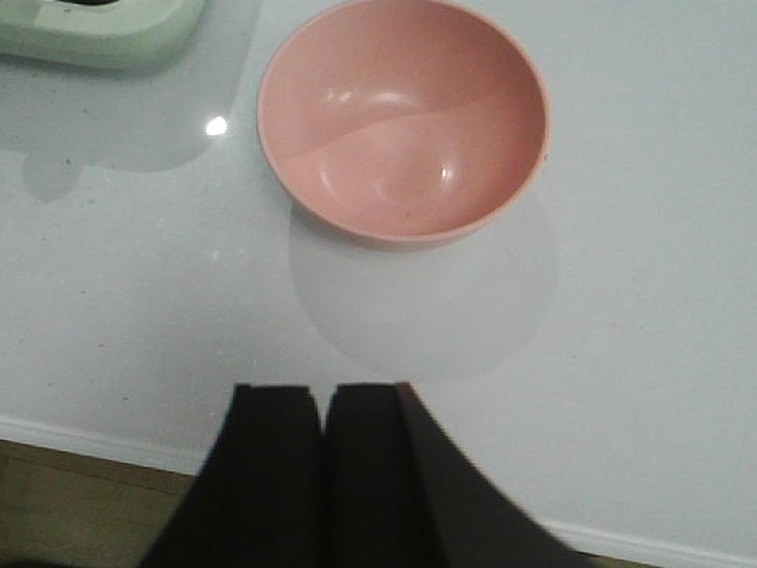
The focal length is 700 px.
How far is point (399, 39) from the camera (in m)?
0.352
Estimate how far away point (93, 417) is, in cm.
32.9
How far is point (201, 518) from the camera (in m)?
0.076
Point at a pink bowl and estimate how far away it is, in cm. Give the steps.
Location: (401, 108)
Edges: (258, 118), (545, 118)
Size in the image = 545 − 258 = 287 px
Real size ≈ 13.5 cm
Distance from the camera = focal length × real size ÷ size in the image = 700 × 13.5 ÷ 287 = 32.9 cm
